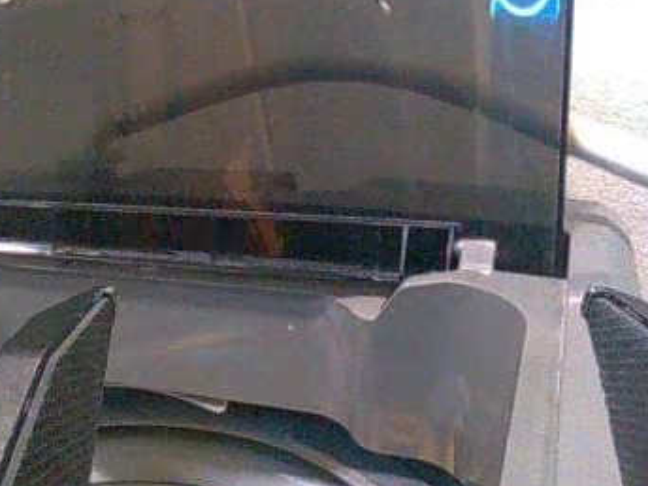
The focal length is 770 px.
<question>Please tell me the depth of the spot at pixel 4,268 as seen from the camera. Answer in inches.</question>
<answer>That's 17.0 in.</answer>
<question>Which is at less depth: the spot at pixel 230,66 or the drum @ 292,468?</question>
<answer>It looks like the spot at pixel 230,66 is nearer.</answer>
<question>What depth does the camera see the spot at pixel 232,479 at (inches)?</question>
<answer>Approximately 18.8 in.</answer>
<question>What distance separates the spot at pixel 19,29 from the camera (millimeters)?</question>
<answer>It's about 421 mm away.</answer>
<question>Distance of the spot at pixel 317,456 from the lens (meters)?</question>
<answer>Estimated at 0.433 m.</answer>
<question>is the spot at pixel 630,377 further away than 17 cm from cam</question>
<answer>No.</answer>
